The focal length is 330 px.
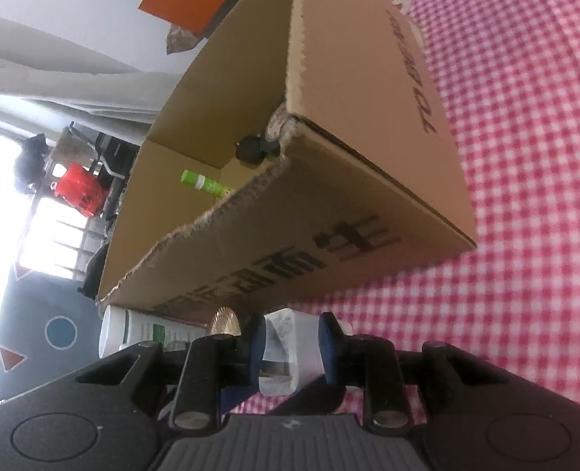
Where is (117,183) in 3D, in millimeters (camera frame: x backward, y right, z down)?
(-1523, -861, -262)

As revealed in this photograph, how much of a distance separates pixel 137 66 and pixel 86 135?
3.122 ft

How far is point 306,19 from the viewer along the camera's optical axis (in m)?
0.109

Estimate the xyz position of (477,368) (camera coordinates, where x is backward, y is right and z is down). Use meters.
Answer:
(-0.071, 0.047, 0.033)

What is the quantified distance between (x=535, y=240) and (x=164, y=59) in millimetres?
1394

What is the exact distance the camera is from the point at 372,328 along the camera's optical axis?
6.81 inches

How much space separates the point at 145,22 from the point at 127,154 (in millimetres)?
660

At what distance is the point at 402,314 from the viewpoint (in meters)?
0.162

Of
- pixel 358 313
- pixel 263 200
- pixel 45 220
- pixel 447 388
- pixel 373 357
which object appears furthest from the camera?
pixel 45 220

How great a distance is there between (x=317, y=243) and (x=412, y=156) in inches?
2.02

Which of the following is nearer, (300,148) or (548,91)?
(300,148)

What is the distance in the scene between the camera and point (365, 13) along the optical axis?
0.517 feet

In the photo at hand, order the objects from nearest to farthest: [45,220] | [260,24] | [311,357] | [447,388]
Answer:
[447,388], [311,357], [260,24], [45,220]

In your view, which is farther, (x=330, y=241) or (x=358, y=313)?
(x=358, y=313)

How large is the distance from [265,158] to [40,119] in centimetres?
252.6

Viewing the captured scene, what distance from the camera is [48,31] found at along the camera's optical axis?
33.01 inches

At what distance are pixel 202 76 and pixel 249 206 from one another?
0.805ft

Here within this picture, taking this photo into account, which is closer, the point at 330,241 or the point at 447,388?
the point at 447,388

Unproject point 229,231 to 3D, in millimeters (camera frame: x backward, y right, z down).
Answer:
(-130, -23, -1)

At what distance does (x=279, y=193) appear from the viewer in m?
0.105

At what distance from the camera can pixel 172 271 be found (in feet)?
0.581

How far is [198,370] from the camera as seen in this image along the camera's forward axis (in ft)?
0.247

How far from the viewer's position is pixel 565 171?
0.361 feet
